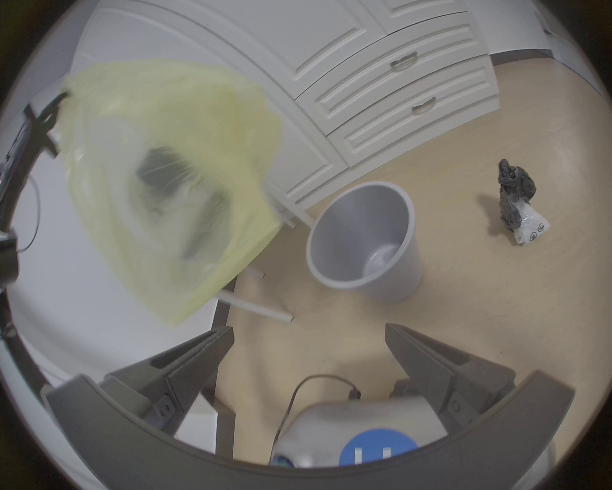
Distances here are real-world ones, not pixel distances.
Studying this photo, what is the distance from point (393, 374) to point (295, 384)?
1.073 feet

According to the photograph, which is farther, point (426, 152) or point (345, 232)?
point (426, 152)

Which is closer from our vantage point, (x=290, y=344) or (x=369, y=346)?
(x=369, y=346)

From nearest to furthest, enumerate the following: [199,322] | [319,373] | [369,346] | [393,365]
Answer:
[393,365], [369,346], [319,373], [199,322]

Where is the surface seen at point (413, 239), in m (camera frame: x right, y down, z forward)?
(0.160, -0.009, 0.221)

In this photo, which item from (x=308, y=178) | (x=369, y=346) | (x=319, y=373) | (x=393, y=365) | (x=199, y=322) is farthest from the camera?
(x=199, y=322)

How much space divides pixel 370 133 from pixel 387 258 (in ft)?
1.604

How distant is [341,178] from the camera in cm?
74.8

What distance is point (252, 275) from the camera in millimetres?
1010

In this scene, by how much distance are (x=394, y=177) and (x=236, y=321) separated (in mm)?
1099

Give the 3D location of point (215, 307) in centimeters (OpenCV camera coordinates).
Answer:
(-58.7, 40.6, 96.4)

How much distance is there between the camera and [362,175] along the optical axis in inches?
28.49

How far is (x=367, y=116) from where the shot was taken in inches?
19.64

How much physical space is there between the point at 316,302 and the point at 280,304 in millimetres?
209

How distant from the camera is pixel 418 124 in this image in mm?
482

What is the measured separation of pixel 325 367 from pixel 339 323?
0.144 m

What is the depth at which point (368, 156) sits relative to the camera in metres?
0.643

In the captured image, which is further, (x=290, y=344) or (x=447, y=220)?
(x=290, y=344)

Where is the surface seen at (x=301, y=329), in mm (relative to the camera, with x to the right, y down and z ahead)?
(-17, 306, 564)

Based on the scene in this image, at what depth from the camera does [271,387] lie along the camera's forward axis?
50.8 centimetres

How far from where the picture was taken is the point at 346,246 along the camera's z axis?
44.3 centimetres

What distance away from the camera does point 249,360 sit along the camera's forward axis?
0.665 meters

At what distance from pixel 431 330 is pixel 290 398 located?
48.8 cm
